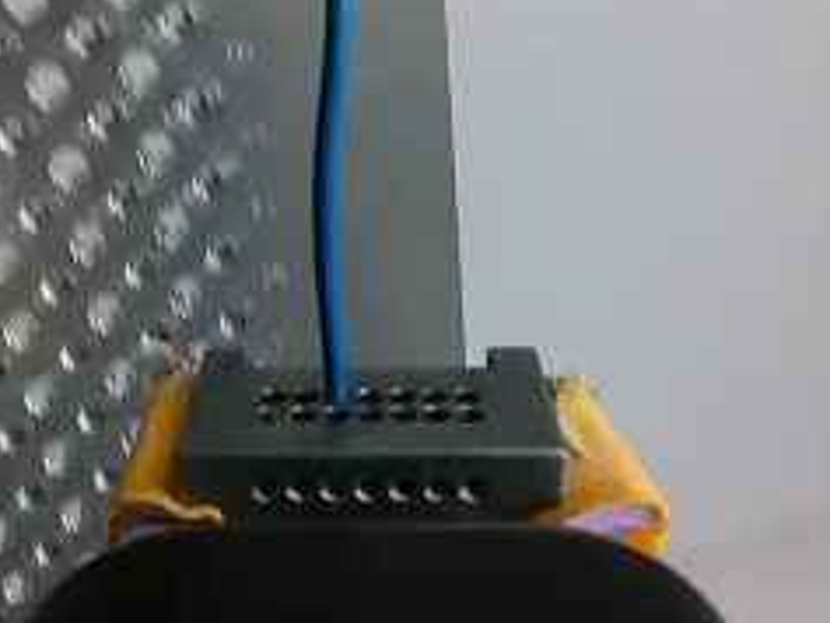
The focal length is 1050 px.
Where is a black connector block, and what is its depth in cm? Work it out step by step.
Pixel: (443, 449)
Edge pixels: (183, 435), (558, 435)
Size in pixels = 558 - 183 = 375 px
True size ≈ 3.9 cm
Distance from the camera = focal length × true size / size in pixels = 1050 × 3.9 / 375 = 10.9 cm
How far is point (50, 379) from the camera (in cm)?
26.4
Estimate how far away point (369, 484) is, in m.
0.108
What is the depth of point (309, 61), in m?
0.244
